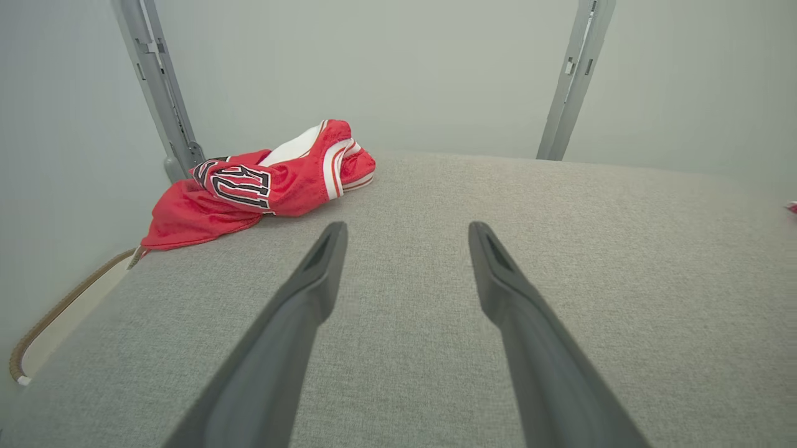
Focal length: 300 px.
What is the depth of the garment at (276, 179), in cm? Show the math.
Physical size ≈ 26.4 cm
Edges: (152, 221), (364, 150)
Apparent size = sqrt((364 - 152)^2 + (221 - 150)^2) = 224 px
Distance = focal length * physical size / apparent size = 300 * 26.4 / 224 = 35.4 cm
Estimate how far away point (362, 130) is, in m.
0.822
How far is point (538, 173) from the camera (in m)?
0.456
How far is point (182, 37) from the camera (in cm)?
72.1
